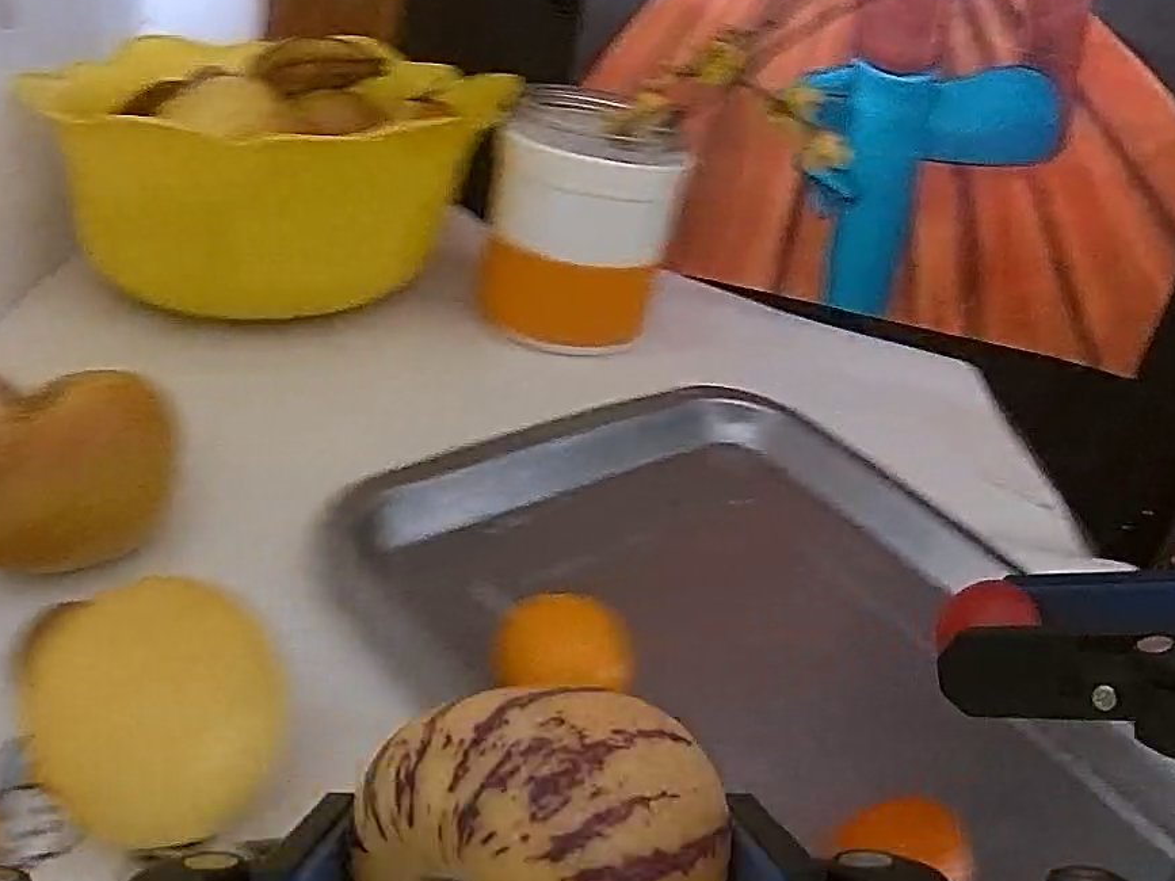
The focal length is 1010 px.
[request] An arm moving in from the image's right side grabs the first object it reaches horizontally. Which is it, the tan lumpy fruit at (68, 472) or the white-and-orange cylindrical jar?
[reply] The white-and-orange cylindrical jar
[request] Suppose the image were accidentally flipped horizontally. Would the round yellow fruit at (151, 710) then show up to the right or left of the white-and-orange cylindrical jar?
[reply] Right
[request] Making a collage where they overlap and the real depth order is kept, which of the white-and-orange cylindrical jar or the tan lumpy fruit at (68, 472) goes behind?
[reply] The white-and-orange cylindrical jar
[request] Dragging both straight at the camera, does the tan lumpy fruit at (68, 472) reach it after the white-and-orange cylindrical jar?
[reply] No
